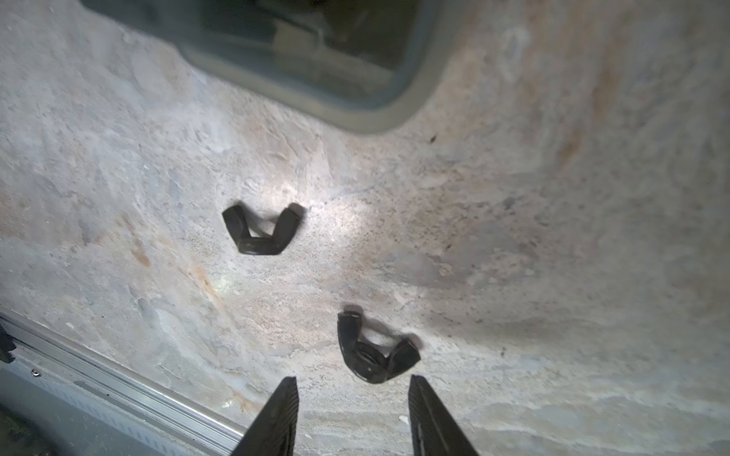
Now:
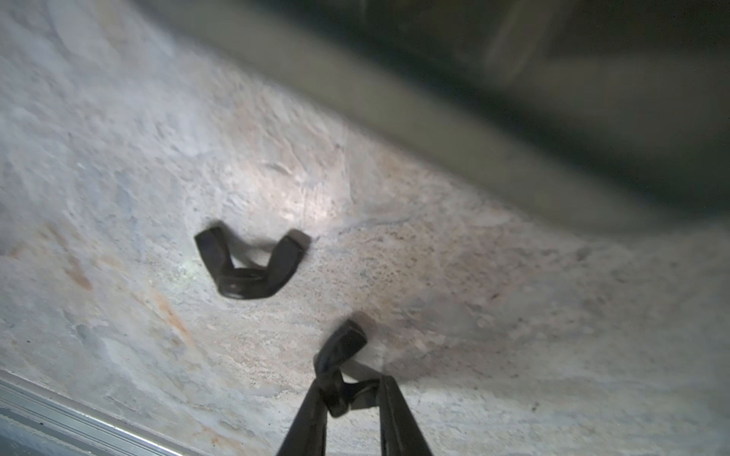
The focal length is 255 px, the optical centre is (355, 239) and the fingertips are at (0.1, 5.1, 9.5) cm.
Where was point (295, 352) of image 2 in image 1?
[301, 310]
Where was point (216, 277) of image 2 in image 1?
[237, 242]
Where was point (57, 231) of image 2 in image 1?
[128, 220]
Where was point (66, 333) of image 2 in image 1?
[130, 307]
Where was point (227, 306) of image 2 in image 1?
[248, 272]
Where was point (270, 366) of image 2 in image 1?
[283, 326]
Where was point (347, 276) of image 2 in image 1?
[334, 238]
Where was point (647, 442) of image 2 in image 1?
[609, 383]
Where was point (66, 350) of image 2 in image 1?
[129, 323]
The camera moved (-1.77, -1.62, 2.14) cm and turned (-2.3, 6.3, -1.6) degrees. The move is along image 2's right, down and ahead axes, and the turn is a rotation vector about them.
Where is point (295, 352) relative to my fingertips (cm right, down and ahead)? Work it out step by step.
Match in image 1: (301, 310)
Lens distortion: small
Corrected for the turn = (301, 310) rotated by (2.3, -6.3, 1.6) degrees = (270, 299)
Disparity in y = 299 - 352 = -53 px
Pixels from centre = 299 - 239 = 60 px
Depth = (focal length * move down - pixels from centre * move ahead) / disparity = (255 * (-1.62) - 60 * 2.14) / (-53) = (-413.1 - 128.4) / (-53) = -541.5 / (-53) = 10.2 cm
Right of the camera ≈ -2.4 cm
Down from the camera ≈ 4.2 cm
Offset = (right, down, depth) - fingertips = (-2.4, 4.2, 10.2) - (0.1, 5.1, 9.5) = (-2.5, -0.9, 0.7) cm
If I closed now, would that point be between the fingertips? maybe
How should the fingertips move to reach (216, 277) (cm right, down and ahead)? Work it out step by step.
Match in image 1: (237, 242)
Lens distortion: small
Corrected for the turn = (237, 242) rotated by (2.3, -6.3, 1.6) degrees = (201, 228)
Disparity in y = 228 - 277 = -49 px
Pixels from centre = 228 - 239 = -11 px
Depth = (focal length * move down - pixels from centre * move ahead) / disparity = (255 * (-1.62) - (-11) * 2.14) / (-49) = (-413.1 - (-23.54)) / (-49) = -389.56 / (-49) = 8.0 cm
Right of the camera = (x - centre x) * depth / focal length = (216 - 355) * 8.0 / 255 = -4.4 cm
Down from the camera = (y - centre y) * depth / focal length = (277 - 239) * 8.0 / 255 = 1.2 cm
Offset = (right, down, depth) - fingertips = (-4.4, 1.2, 8.0) - (0.1, 5.1, 9.5) = (-4.5, -3.9, -1.5) cm
If I closed now, would that point be between the fingertips? no
